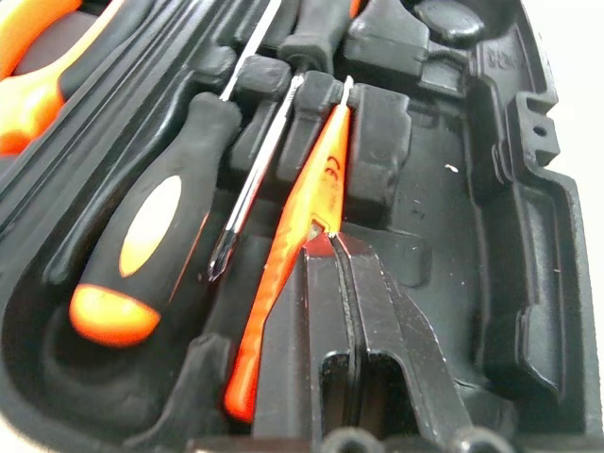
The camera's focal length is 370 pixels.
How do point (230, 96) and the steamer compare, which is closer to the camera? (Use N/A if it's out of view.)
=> N/A
Range to point (26, 427)? In millimeters, please.
=> 69 mm
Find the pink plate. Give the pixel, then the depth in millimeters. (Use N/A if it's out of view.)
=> N/A
Point (223, 154) is it farther from camera than point (360, 310)? Reply YES or NO.
=> YES
At which pixel can you see the slim all-orange screwdriver, and how far away, in millimeters? (Use N/A if it's out of view.)
=> (281, 256), 93 mm
